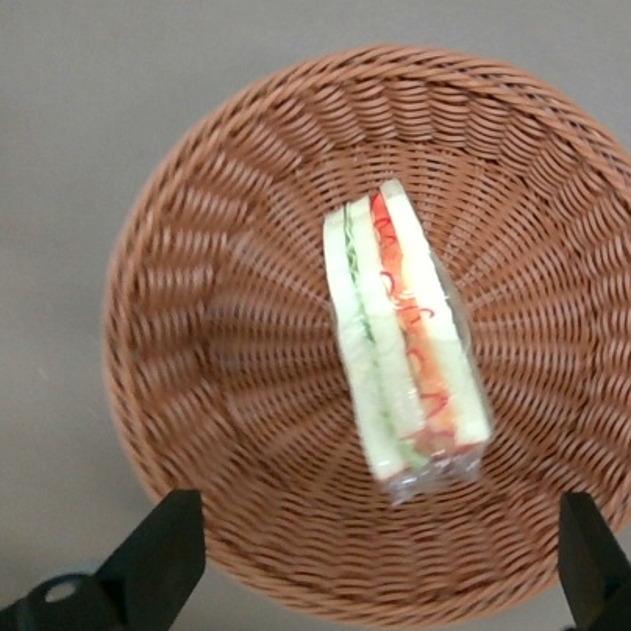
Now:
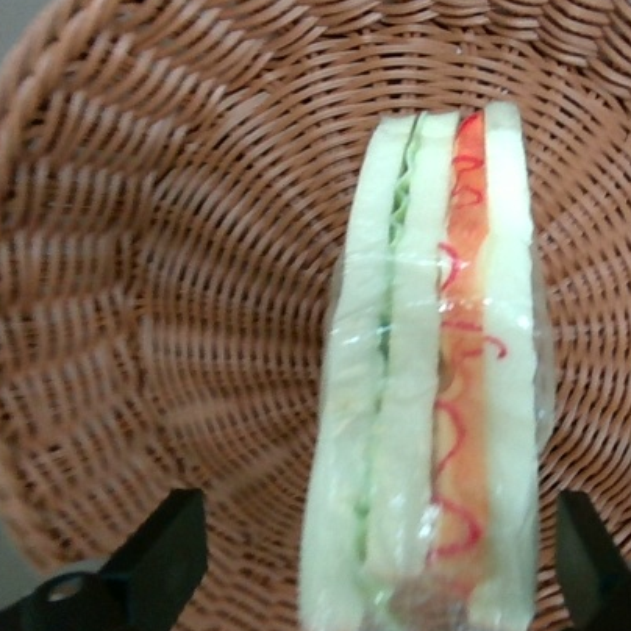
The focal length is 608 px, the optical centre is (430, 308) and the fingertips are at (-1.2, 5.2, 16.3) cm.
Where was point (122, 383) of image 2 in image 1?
[228, 441]
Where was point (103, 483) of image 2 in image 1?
[242, 505]
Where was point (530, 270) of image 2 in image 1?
[434, 268]
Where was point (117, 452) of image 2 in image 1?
[242, 483]
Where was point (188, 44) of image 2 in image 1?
[200, 219]
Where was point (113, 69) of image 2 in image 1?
[165, 251]
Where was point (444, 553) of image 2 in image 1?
[432, 415]
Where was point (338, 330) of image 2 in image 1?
[342, 336]
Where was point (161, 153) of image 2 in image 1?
[203, 288]
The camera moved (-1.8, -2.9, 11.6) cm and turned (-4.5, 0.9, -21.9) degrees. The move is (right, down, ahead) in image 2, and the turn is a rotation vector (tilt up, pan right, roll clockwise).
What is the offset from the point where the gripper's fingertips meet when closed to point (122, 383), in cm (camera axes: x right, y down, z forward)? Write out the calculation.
Match in image 1: (228, 441)
Lens distortion: small
With the camera's turn undone = (228, 441) rotated by (4.5, -0.9, 21.9) degrees = (193, 308)
Parallax in y = 308 - 383 = -75 px
Pixels from centre = 308 - 308 = 0 px
Depth = (focal length * move down - pixels from centre * move ahead) / parallax = (608 * (-2.9) - 0 * 11.6) / (-75) = (-1763.2 - 0) / (-75) = -1763.2 / (-75) = 23.5 cm
Right of the camera = (x - centre x) * depth / focal length = (122 - 430) * 23.5 / 608 = -11.9 cm
Down from the camera = (y - centre y) * depth / focal length = (383 - 308) * 23.5 / 608 = 2.9 cm
From the fingertips = (right, down, depth) - fingertips = (-11.9, 2.9, 23.5) - (-1.2, 5.2, 16.3) = (-10.7, -2.3, 7.2) cm
Would closing now pinch that exact spot? no
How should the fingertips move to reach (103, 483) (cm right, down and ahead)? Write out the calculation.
Match in image 1: (242, 505)
Lens distortion: small
With the camera's turn undone = (242, 505) rotated by (4.5, -0.9, 21.9) degrees = (185, 371)
Parallax in y = 371 - 483 = -112 px
Pixels from centre = 371 - 308 = 63 px
Depth = (focal length * move down - pixels from centre * move ahead) / parallax = (608 * (-2.9) - 63 * 11.6) / (-112) = (-1763.2 - 730.8) / (-112) = -2494 / (-112) = 22.3 cm
Right of the camera: about -12.2 cm
Down from the camera: about 6.5 cm
From the fingertips = (right, down, depth) - fingertips = (-12.2, 6.5, 22.3) - (-1.2, 5.2, 16.3) = (-11.0, 1.3, 6.0) cm
Would closing now pinch that exact spot? no
